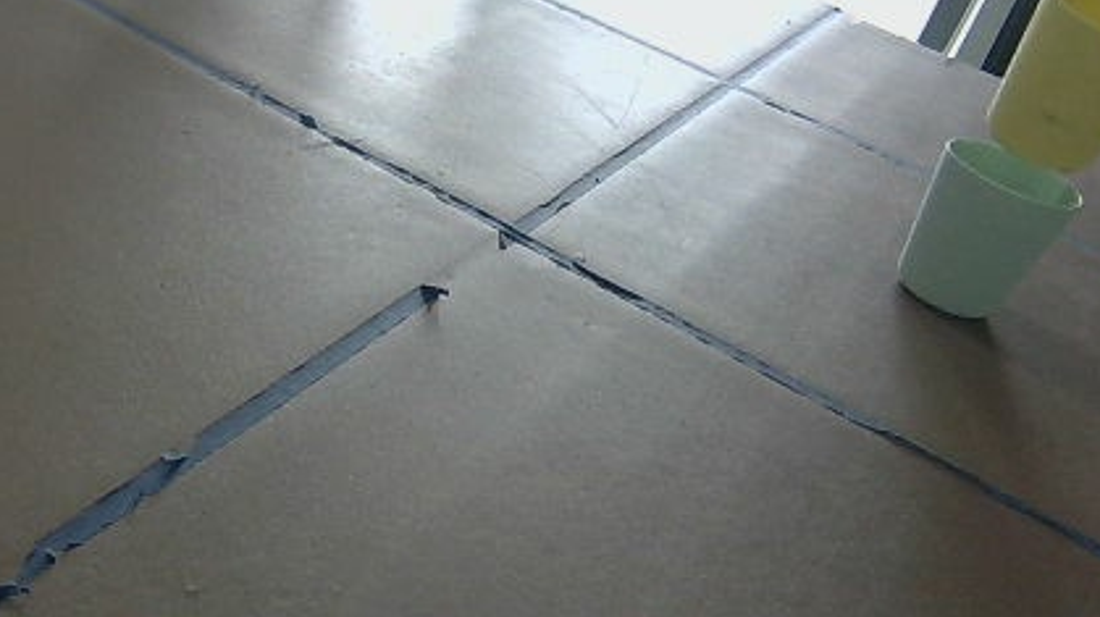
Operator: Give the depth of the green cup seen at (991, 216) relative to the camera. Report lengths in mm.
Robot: 660 mm
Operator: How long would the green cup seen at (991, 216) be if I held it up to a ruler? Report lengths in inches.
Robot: 3.9 in
